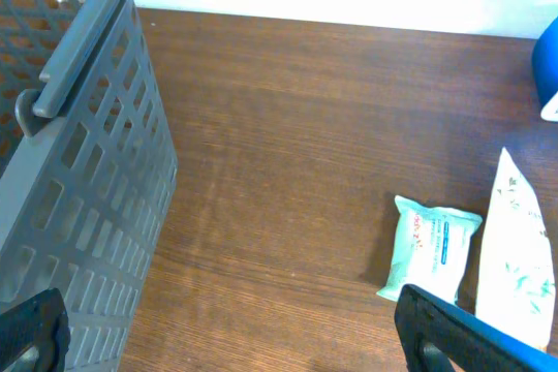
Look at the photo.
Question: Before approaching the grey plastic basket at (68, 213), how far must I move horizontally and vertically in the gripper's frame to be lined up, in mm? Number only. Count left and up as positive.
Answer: (96, -28)

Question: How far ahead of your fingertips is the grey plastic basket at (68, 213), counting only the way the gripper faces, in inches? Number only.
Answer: 3.9

